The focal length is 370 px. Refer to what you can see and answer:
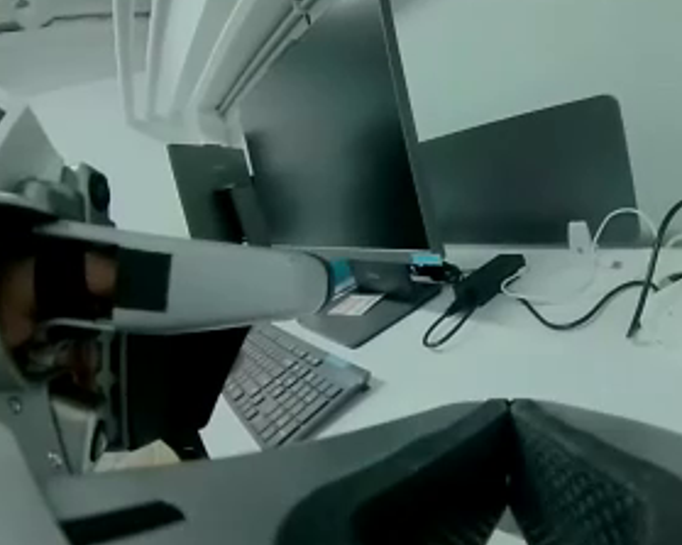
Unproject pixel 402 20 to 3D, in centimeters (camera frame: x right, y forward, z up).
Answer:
(12.9, 101.4, 77.8)

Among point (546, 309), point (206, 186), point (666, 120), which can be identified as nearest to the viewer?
point (546, 309)

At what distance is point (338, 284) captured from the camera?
2.605 ft

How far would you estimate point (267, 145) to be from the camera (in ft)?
2.280

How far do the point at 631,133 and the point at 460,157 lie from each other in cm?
37.7

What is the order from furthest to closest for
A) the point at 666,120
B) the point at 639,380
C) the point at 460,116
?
the point at 460,116 → the point at 666,120 → the point at 639,380

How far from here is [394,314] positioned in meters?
0.579

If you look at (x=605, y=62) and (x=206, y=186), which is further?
(x=206, y=186)

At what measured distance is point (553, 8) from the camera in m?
0.590

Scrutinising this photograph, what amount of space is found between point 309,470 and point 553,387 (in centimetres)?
29.2

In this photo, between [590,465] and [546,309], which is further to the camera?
[546,309]

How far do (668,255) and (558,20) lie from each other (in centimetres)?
59.0

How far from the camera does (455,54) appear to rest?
0.883m

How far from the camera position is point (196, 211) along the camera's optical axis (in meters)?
1.074

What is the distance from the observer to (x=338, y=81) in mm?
429

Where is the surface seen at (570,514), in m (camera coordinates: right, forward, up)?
(0.046, 0.067, -0.059)

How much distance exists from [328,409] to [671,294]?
0.379 m

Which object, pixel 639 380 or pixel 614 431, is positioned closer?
pixel 614 431

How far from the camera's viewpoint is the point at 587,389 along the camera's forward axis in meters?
0.264

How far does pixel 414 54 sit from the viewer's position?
102.2 cm

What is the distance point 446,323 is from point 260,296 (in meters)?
0.405

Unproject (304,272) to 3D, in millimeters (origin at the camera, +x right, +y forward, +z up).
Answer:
(-13, 136, 0)

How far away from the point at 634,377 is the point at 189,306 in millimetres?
321
